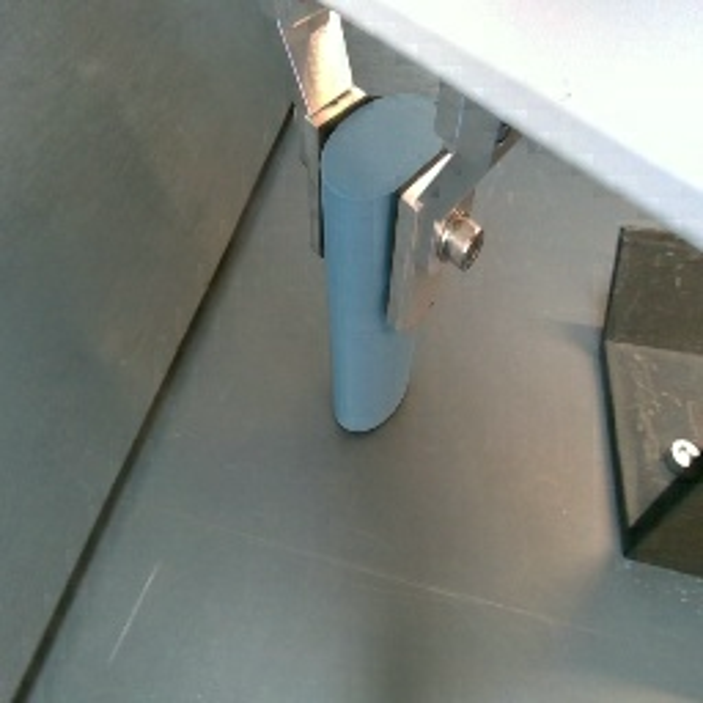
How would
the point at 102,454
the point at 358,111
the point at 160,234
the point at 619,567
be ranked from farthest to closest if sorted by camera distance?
the point at 160,234
the point at 102,454
the point at 619,567
the point at 358,111

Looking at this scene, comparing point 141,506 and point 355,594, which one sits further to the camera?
point 141,506

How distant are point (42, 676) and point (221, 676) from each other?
6.8 centimetres

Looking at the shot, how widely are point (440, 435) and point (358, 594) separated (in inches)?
2.52

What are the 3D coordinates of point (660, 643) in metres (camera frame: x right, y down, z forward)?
(0.111, 0.076, 0.150)

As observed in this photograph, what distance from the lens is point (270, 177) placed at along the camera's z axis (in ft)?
0.970

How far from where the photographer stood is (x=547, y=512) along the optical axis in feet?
0.571

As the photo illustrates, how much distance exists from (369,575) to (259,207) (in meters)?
0.189

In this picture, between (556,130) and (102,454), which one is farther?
(102,454)

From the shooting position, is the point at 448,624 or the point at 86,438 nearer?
the point at 448,624

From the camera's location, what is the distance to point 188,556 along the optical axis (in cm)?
17.7

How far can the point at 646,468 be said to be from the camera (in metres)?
0.173

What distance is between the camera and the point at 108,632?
164 mm

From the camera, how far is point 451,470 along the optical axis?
186 millimetres

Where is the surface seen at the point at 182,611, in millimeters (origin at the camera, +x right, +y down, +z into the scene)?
(-63, 75, 166)

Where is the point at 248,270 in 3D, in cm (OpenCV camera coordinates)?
(-5.6, -3.7, 25.4)

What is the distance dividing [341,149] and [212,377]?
12.3cm

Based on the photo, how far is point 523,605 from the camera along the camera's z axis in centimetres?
15.9

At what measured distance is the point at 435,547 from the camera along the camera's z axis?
0.171 m

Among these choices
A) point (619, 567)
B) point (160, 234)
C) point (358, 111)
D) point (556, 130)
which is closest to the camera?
point (556, 130)

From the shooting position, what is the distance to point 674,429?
7.08 inches

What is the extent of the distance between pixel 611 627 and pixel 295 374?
151 millimetres
